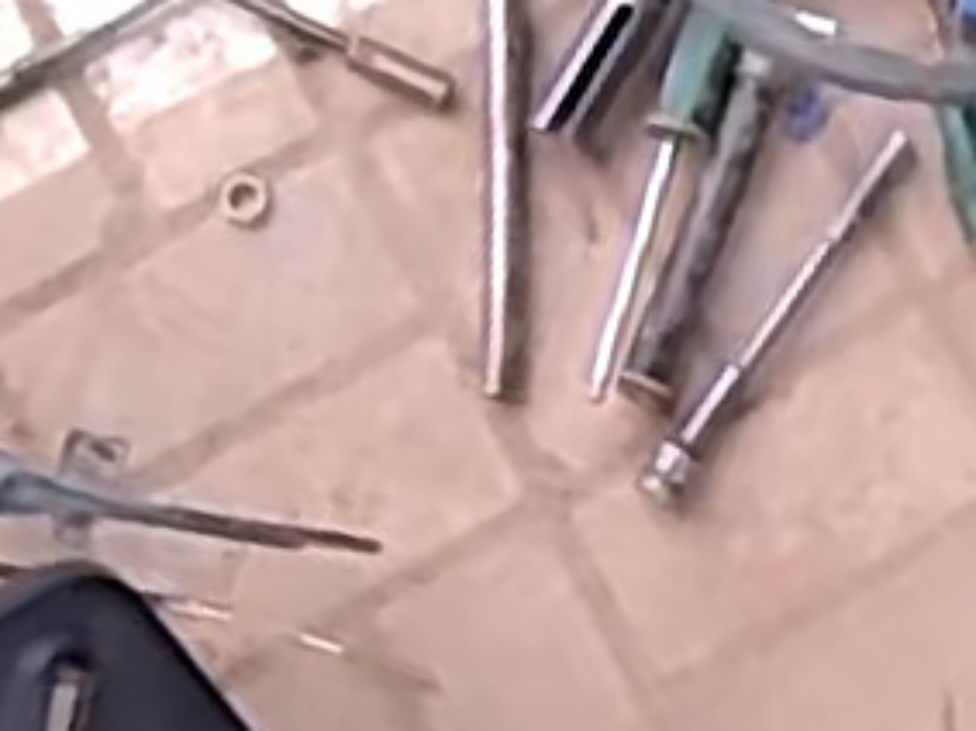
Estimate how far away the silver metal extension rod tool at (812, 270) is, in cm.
101.6
